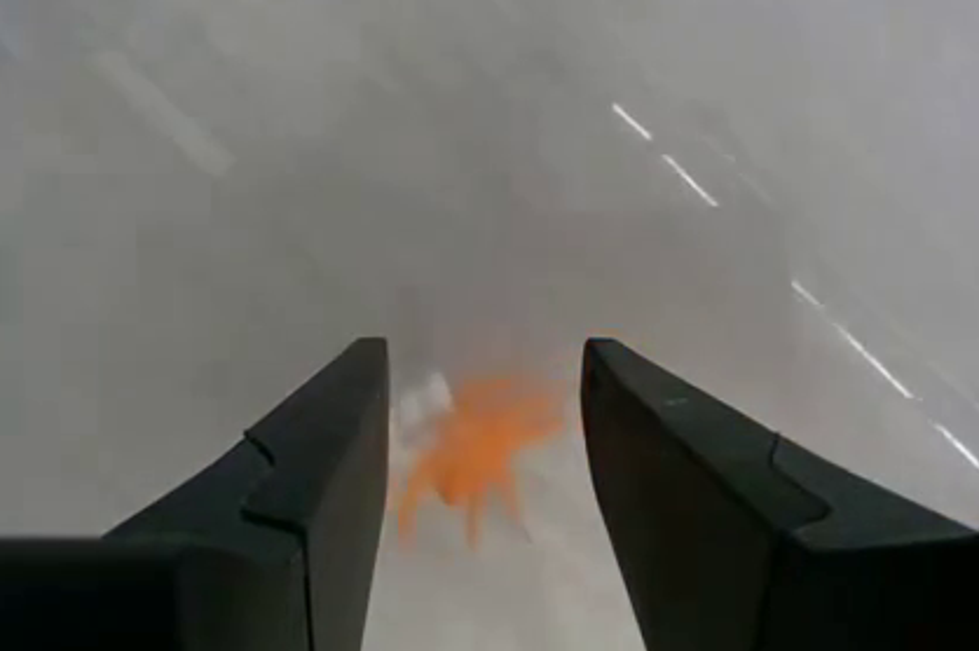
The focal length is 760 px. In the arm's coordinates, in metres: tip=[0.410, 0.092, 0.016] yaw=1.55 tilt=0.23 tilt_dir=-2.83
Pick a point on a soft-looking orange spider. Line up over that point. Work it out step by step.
Soft-looking orange spider: pixel (500, 420)
Spot straight below the gripper: (501, 346)
Error right in the image: about -0.001 m
Error up in the image: about -0.013 m
Image right, in the arm's axes = (cos(yaw), sin(yaw)) = (cos(1.55), sin(1.55)) = (0.021, 1.000)
Image up, in the arm's axes = (-sin(yaw), cos(yaw)) = (-1.000, 0.021)
Move = error right * image right + error up * image up = -0.001 * (0.021, 1.000) + (-0.013) * (-1.000, 0.021) = (0.013, -0.001) m
New position = tip + move = (0.410, 0.092) + (0.013, -0.001) = (0.423, 0.091) m
Length of the move = sqrt(0.013^2 + (-0.001)^2) = 0.013 m
Lined up already (within 0.02 m)? 0.013 < 0.02, so yes
